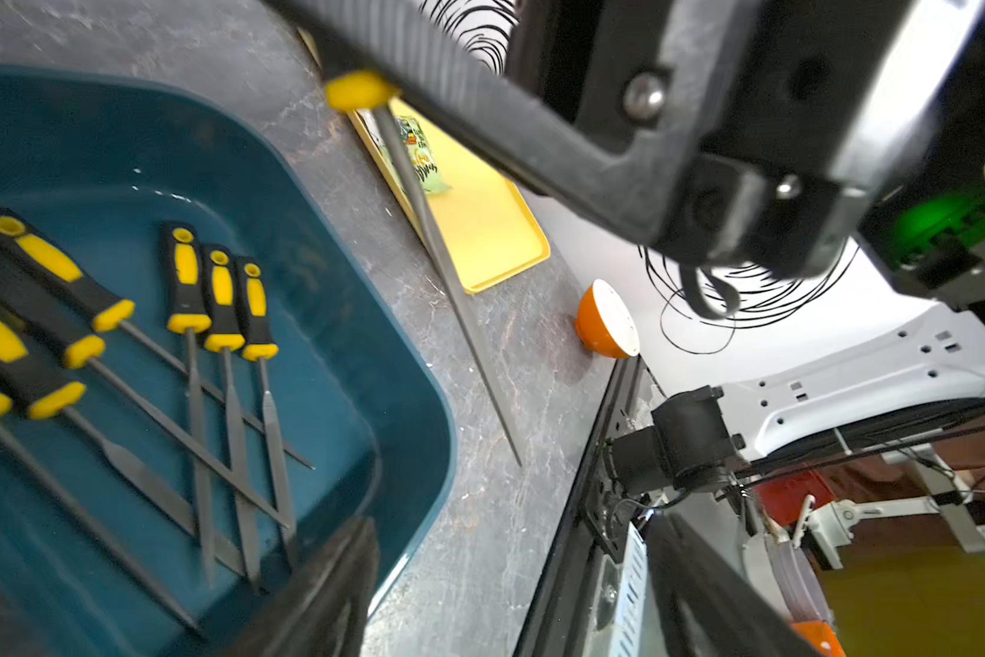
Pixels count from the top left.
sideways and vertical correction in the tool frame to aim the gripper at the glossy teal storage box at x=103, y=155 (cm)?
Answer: Left 20.7 cm / up 6.1 cm.
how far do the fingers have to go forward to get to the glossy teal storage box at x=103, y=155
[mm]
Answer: 149 mm.
